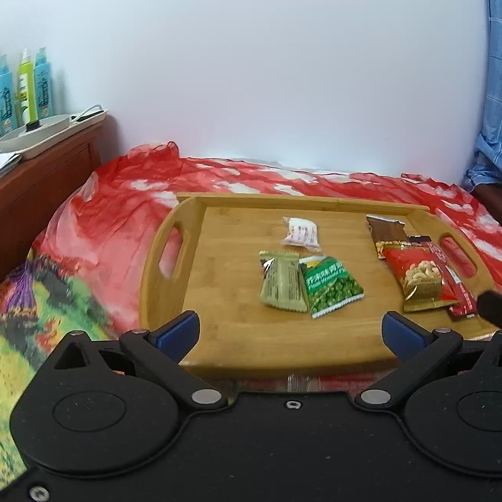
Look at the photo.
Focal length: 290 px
- How far does the camera sit from the green pea packet at column 331, row 285?
A. 14.2 centimetres
B. 24.8 centimetres
- B
- Depth estimate for the brown bar at column 385, row 229, please.
A. 74.3 centimetres
B. 34.9 centimetres
- B
- How far should the jaws open to grab the gold packet at column 282, row 280?
A. 4.0 centimetres
B. 7.3 centimetres
C. 23.8 centimetres
D. 13.1 centimetres
- A
- Compute the depth of the small white packet at column 301, row 231 in camera coordinates.
A. 57.7 centimetres
B. 190.9 centimetres
C. 31.7 centimetres
D. 104.9 centimetres
- C
- Range to the red cashew packet at column 419, row 276?
A. 25.3 centimetres
B. 48.1 centimetres
C. 91.5 centimetres
- A
- What's the z-distance of the wooden tray at column 233, row 309 from the camera?
A. 24.2 centimetres
B. 14.6 centimetres
- A
